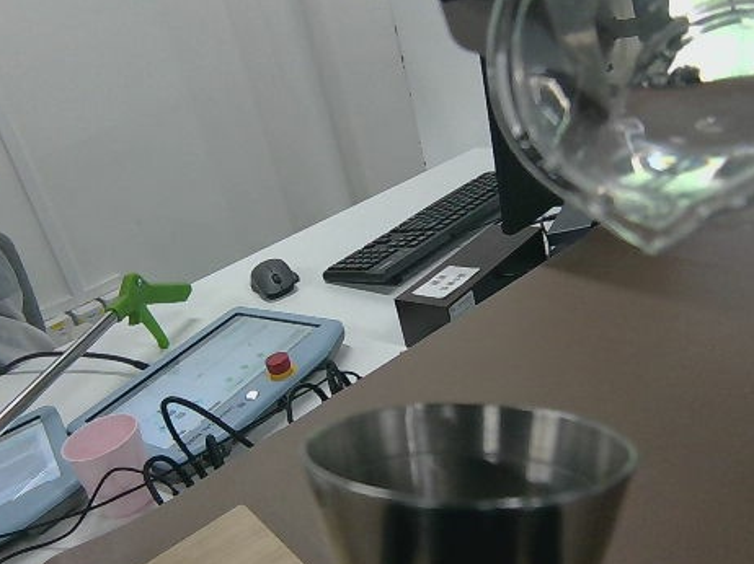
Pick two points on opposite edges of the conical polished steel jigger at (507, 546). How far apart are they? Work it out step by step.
Real size ≈ 3.7 cm
Opposite edges: (333, 546), (604, 546)
Size in the image = 604 - 333 = 271 px
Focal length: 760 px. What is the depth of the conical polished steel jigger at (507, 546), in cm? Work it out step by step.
Depth = focal length * real size / size in the image = 760 * 3.7 / 271 = 10.4 cm
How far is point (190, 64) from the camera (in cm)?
249.4
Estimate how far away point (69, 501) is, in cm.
76.0
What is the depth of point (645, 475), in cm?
49.8
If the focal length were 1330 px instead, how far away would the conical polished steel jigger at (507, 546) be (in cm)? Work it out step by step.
Depth = focal length * real size / size in the image = 1330 * 3.7 / 271 = 18.2 cm
